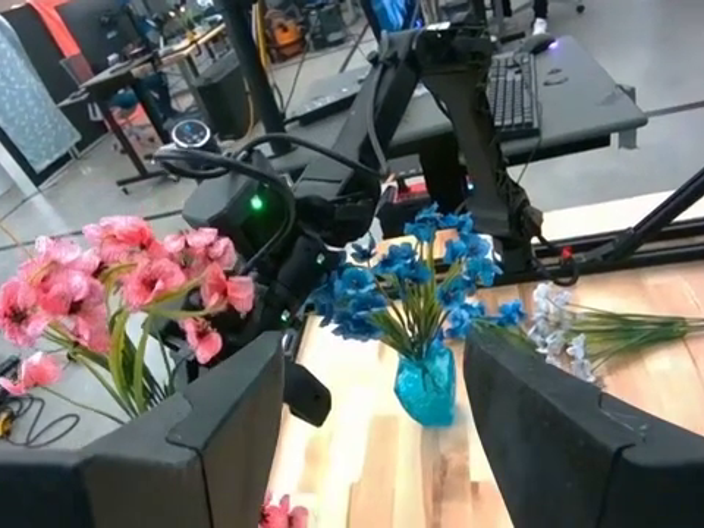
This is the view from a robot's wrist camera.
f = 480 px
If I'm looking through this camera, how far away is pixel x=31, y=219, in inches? Pixel x=31, y=219 sits about 171.9 inches away.
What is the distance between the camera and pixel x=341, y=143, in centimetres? That's 46.3 centimetres.
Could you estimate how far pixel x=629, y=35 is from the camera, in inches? 136.0 inches, roughly.
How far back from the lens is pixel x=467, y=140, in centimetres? Somewhere near 61.7 centimetres.
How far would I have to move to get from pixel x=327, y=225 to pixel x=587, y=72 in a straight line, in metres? 1.018 metres or so.
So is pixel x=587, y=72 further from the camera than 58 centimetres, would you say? Yep.
